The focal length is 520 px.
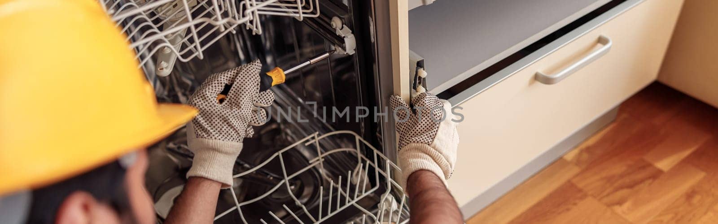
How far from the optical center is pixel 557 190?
4.30 ft

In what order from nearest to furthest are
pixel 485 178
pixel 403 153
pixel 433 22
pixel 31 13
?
pixel 31 13
pixel 403 153
pixel 433 22
pixel 485 178

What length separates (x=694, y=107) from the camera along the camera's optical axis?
5.02 ft

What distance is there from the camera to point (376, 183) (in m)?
0.91

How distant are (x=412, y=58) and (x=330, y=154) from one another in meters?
0.35

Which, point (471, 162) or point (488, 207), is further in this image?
point (488, 207)

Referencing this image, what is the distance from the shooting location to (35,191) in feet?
1.00

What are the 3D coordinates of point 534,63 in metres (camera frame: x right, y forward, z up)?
(0.31, 0.91, 0.08)

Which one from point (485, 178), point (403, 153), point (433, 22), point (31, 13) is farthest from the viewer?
point (485, 178)

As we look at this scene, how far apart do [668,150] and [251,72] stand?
1.22 m

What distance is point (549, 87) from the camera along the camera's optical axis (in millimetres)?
1014

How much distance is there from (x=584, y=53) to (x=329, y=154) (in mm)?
537

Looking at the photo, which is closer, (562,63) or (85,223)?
(85,223)

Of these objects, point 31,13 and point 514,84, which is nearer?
point 31,13

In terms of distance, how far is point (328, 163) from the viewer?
1019 millimetres

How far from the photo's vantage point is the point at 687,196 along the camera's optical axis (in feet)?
4.19

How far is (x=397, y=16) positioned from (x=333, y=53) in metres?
0.13

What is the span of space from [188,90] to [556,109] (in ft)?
2.56

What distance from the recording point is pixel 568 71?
3.14 ft

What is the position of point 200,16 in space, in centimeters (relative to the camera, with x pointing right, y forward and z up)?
(-18, 58, 11)

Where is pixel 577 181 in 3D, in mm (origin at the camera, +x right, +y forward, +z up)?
(561, 1330, -179)

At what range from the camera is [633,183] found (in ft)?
4.31

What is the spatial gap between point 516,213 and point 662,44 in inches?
21.6
